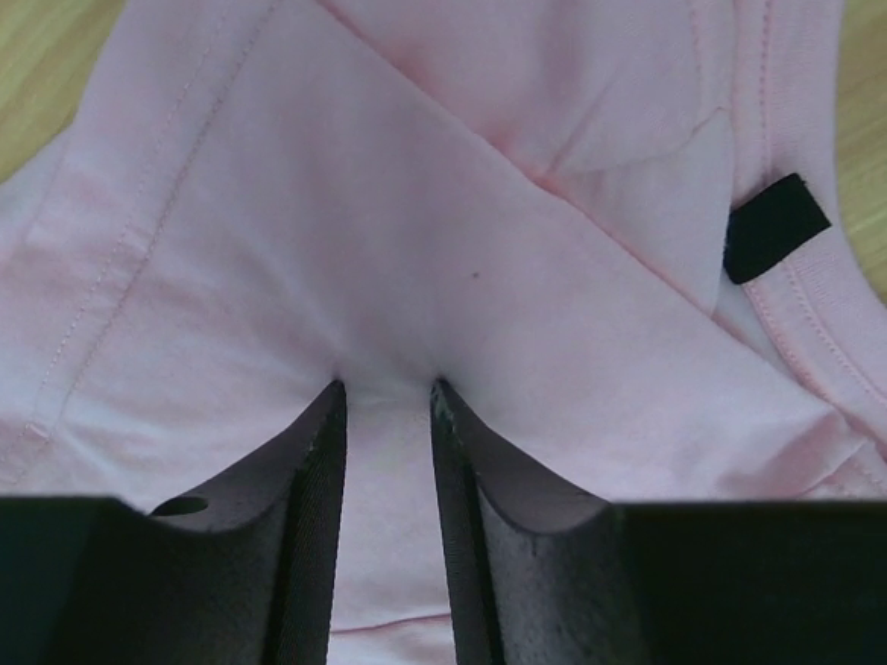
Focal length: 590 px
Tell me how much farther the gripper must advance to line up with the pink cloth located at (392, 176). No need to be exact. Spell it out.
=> Twenty-six millimetres
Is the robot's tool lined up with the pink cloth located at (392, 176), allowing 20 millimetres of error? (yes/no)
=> No
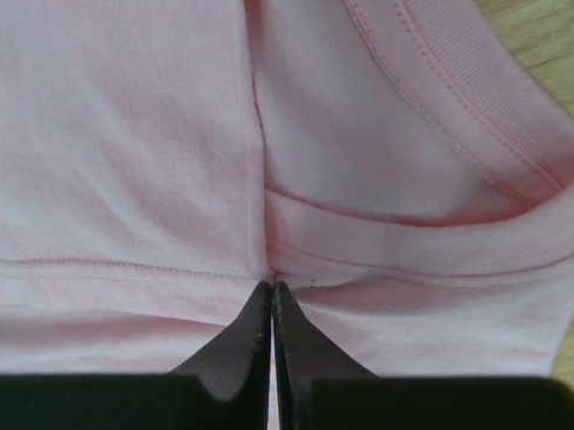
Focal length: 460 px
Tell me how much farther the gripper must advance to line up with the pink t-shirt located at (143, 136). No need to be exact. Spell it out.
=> Twenty-five millimetres
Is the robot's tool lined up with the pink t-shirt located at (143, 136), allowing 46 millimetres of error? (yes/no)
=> No
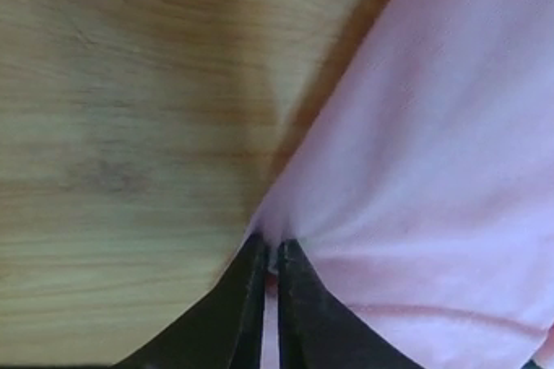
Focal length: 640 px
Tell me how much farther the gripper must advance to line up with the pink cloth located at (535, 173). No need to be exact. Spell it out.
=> Six millimetres
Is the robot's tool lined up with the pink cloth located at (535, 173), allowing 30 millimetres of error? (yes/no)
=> No
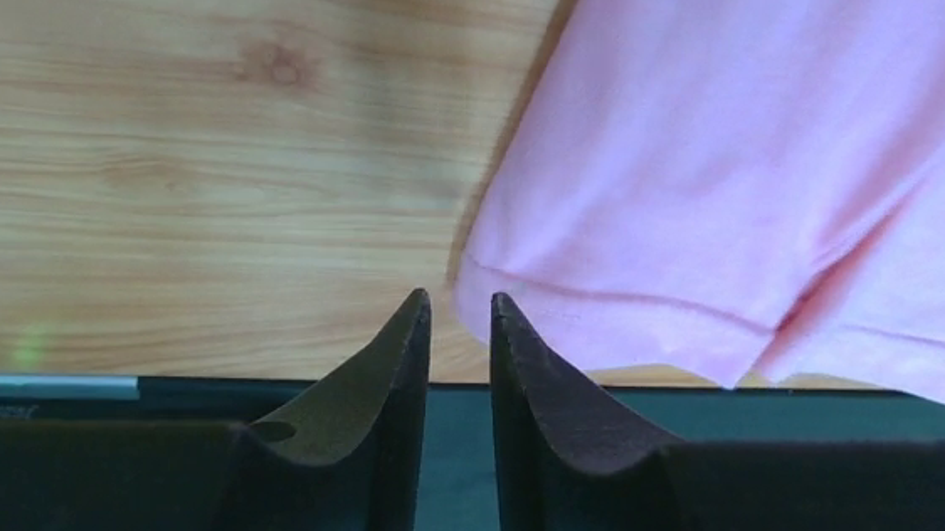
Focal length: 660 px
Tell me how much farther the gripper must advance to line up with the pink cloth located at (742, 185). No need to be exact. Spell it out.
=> Thirty-five millimetres
